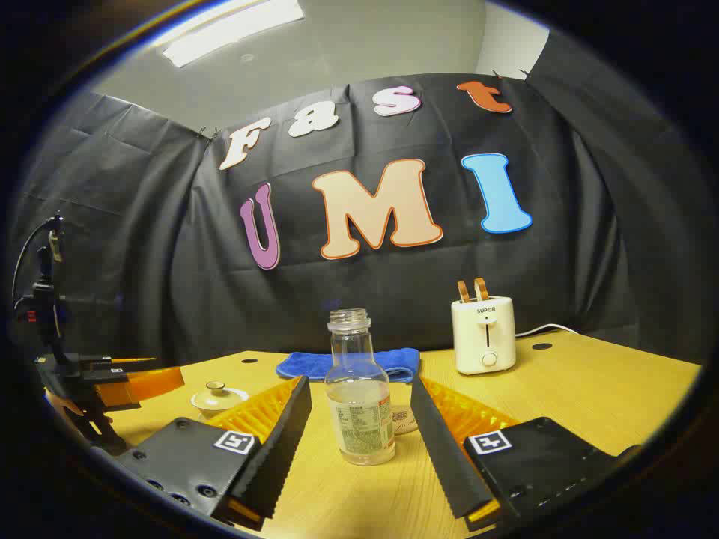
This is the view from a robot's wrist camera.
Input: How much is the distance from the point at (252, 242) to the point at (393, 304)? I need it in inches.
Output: 24.9
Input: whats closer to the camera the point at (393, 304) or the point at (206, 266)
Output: point at (393, 304)
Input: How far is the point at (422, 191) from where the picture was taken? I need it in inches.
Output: 27.9
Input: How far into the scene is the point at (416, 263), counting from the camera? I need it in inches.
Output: 27.6
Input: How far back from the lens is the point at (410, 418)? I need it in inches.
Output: 10.6
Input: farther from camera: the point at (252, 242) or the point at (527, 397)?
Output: point at (252, 242)
